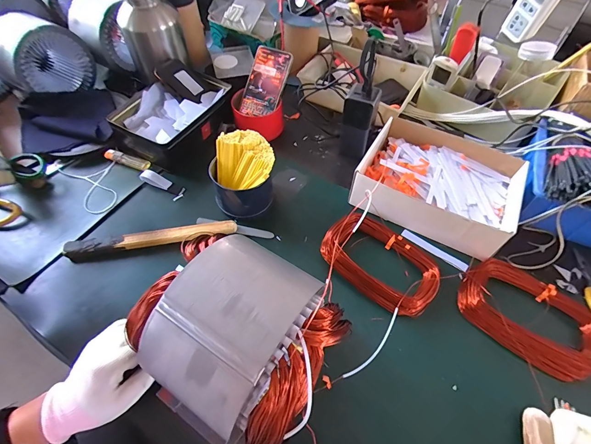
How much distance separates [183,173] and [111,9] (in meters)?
0.38

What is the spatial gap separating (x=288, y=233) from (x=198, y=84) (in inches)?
14.79

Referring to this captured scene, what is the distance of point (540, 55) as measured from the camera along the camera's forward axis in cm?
57.3

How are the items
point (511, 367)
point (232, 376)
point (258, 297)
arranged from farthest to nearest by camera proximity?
point (511, 367) → point (258, 297) → point (232, 376)

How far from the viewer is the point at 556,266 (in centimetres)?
50.3

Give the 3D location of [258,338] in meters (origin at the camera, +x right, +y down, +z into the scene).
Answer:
(-0.027, 0.085, 0.233)

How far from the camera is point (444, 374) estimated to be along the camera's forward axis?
40.9cm

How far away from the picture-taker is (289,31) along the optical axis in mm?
723

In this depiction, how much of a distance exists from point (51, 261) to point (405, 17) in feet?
3.38

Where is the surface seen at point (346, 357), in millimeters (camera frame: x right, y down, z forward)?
(67, 177, 417)

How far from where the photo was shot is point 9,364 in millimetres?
1117

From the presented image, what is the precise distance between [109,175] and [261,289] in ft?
1.57

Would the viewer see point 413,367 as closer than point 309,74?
Yes

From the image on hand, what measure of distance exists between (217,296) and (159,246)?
29.6 cm

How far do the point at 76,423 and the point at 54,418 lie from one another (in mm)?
24

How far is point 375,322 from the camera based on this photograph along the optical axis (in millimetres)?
434

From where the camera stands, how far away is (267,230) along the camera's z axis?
538mm

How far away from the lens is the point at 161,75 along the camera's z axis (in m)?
0.63

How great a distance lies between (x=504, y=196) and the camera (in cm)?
53.4

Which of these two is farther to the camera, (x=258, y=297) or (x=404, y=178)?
(x=404, y=178)

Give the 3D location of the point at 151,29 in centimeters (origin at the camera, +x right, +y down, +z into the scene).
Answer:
(-29.1, -38.9, 64.3)

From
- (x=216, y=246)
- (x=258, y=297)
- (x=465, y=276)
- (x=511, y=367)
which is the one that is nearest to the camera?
(x=258, y=297)

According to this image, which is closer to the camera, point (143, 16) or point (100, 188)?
point (100, 188)
